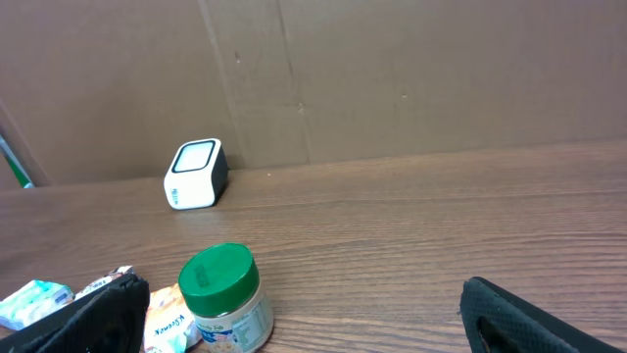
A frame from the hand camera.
| Cam-frame end effector up/down to face the packet at (x=170, y=329) | down |
| the jar lateral side relative to the gripper | left |
| left or right from the fingertips to the packet at (x=170, y=329) | left |
| the packet at (x=170, y=329) ahead of fingertips along the approach axis | 134 mm |
